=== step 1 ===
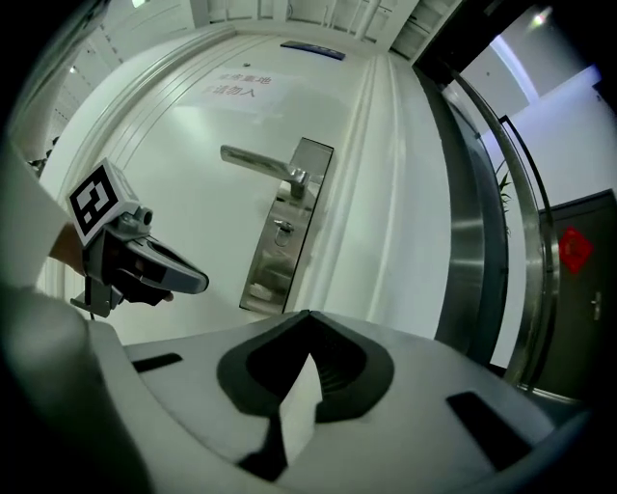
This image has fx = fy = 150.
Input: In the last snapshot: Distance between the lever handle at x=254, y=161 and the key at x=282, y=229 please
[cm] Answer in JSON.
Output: {"answer_cm": 10.6}
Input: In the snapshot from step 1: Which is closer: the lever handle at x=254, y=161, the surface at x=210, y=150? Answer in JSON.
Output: {"answer": "lever handle at x=254, y=161"}
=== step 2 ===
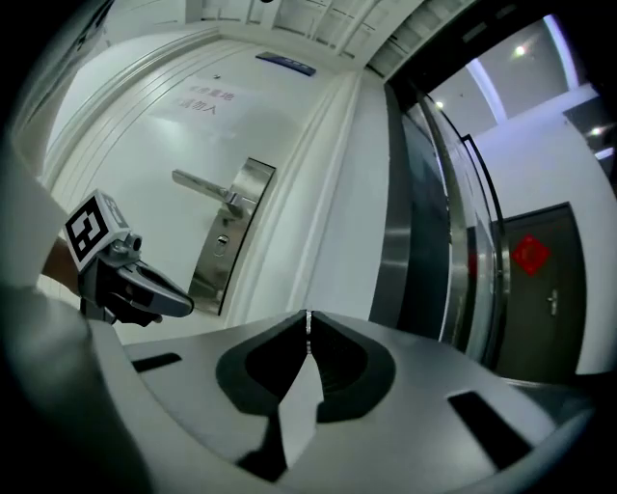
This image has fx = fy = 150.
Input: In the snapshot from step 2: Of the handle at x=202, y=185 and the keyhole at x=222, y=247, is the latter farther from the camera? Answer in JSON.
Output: {"answer": true}
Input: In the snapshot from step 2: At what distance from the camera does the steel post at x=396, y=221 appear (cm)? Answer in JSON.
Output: {"answer_cm": 33.9}
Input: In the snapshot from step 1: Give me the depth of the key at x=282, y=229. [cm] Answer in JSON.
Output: {"answer_cm": 22.1}
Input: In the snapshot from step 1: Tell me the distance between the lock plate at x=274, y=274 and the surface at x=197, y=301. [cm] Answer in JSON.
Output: {"answer_cm": 13.9}
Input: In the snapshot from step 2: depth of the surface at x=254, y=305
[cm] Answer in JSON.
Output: {"answer_cm": 22.4}
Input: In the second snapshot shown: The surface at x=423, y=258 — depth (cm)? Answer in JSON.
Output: {"answer_cm": 29.5}
